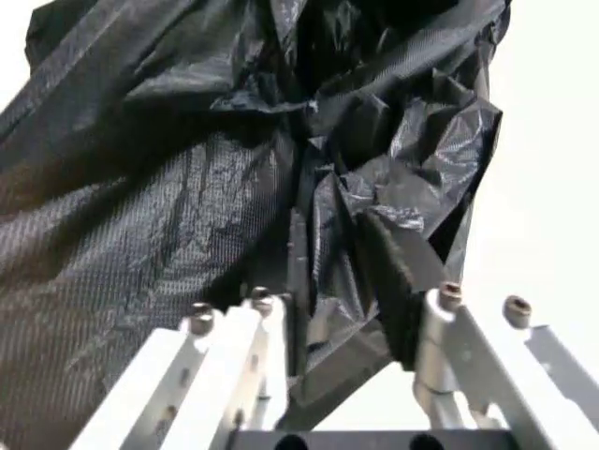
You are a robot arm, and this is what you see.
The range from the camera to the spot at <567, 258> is 276 millimetres.
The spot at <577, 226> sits 276 millimetres from the camera.
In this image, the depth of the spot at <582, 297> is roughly 276 millimetres.
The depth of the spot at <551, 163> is 276 millimetres.
